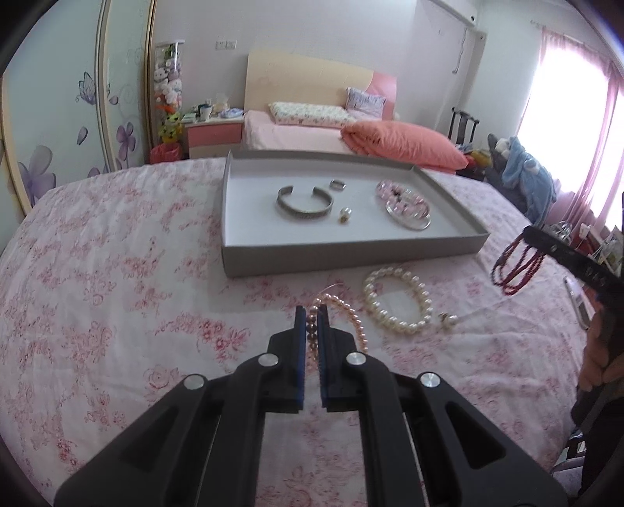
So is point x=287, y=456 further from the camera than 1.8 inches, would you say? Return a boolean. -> True
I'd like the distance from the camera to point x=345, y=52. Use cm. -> Approximately 163 centimeters
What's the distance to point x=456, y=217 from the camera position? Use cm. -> Approximately 32 centimeters
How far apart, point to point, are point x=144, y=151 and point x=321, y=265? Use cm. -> Approximately 214 centimeters
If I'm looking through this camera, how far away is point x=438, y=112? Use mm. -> Approximately 2336 millimeters
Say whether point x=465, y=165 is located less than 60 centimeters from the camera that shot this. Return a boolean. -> False
